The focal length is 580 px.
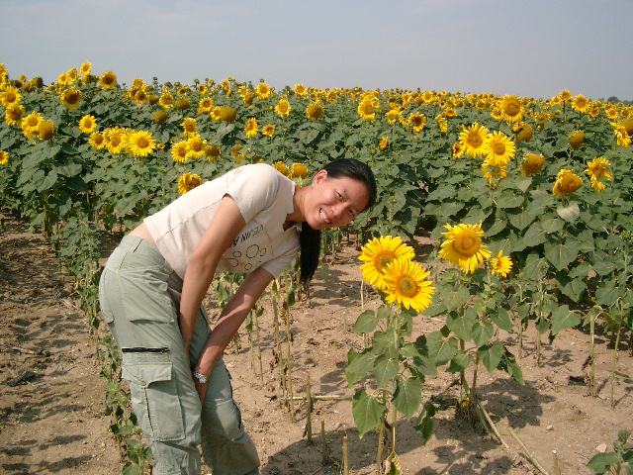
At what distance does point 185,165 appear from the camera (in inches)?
193

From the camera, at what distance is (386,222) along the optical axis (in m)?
5.54

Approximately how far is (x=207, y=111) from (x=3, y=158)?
2.24m

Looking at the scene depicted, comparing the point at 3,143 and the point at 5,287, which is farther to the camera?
the point at 3,143

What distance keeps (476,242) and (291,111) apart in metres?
6.43

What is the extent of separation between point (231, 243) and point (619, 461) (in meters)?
1.46

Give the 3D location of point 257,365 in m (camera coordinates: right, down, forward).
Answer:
(-0.39, 0.84, 3.78)

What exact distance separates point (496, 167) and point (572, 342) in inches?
54.4

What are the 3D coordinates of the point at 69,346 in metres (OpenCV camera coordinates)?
(-1.70, 0.75, 3.98)

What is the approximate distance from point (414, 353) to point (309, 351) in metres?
1.98

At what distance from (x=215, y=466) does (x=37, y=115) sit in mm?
4791

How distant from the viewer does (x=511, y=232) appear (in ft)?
14.2

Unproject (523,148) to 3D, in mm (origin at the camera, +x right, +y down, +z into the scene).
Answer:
(2343, -1001, 6520)

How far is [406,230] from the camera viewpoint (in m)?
5.72

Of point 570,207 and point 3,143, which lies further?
point 3,143

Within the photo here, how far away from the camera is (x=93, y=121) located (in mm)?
6352

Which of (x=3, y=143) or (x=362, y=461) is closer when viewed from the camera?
(x=362, y=461)

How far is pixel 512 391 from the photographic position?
3381mm

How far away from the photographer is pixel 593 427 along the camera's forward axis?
3041 millimetres

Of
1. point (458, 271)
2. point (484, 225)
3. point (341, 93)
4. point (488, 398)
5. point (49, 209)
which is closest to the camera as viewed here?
point (458, 271)

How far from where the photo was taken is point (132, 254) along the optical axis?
2.01m

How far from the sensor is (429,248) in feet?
20.6

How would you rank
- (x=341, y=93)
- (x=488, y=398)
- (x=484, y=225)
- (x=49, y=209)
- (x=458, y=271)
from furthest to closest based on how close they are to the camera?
(x=341, y=93)
(x=49, y=209)
(x=484, y=225)
(x=488, y=398)
(x=458, y=271)
